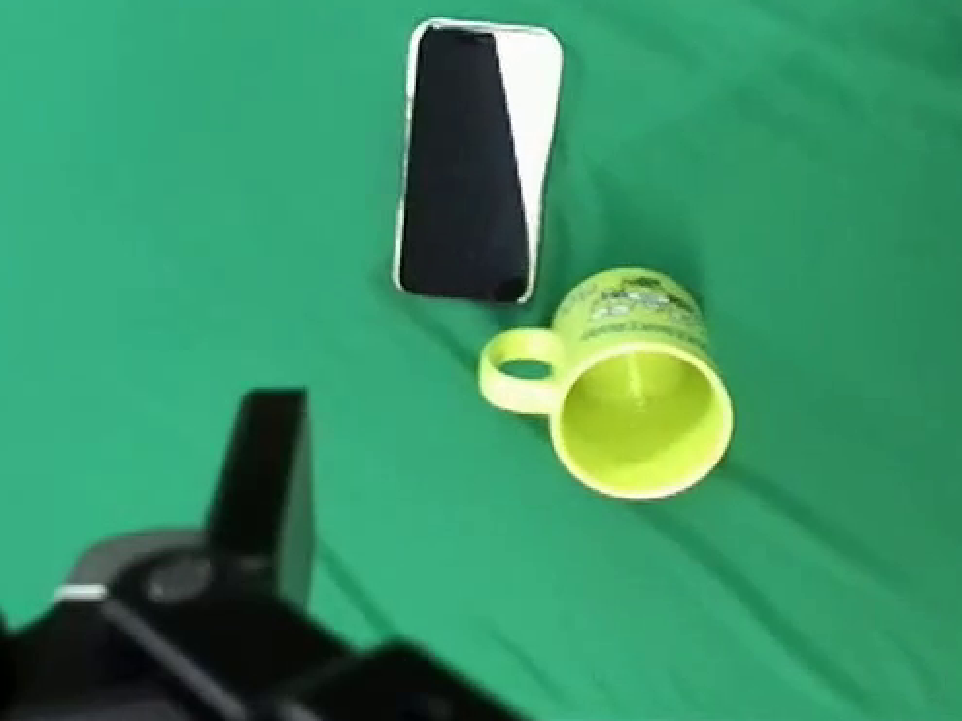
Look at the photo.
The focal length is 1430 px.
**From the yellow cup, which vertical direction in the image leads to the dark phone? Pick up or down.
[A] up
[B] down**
A

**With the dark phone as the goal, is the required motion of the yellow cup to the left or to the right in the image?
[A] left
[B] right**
A

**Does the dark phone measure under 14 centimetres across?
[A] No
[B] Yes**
B

